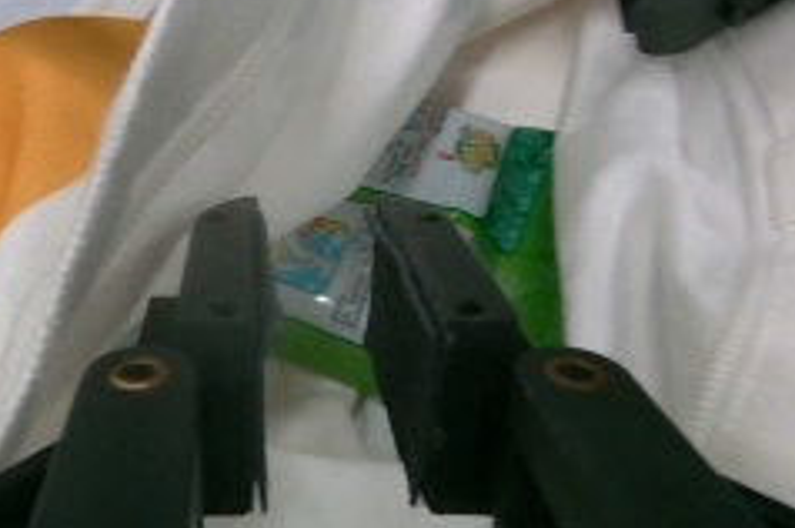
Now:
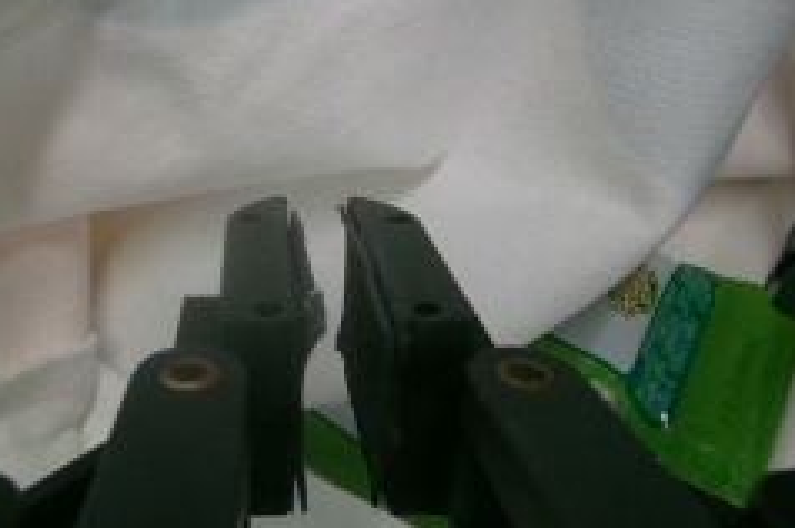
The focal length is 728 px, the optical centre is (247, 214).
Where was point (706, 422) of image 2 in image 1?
[551, 245]
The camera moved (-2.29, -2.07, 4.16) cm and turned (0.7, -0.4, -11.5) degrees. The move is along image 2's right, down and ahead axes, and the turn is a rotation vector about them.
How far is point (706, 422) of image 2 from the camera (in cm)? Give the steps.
Match in image 1: (551, 245)
Lens distortion: small
Without the rotation = (551, 245) rotated by (-0.7, 0.4, 11.5) degrees = (544, 315)
Disparity in x = 544 - 706 = -162 px
Pixels from centre = 544 - 247 = 297 px
Depth = (focal length * move right - pixels from centre * move ahead) / disparity = (728 * (-2.29) - 297 * 4.16) / (-162) = (-1667.12 - 1235.52) / (-162) = -2902.64 / (-162) = 17.9 cm
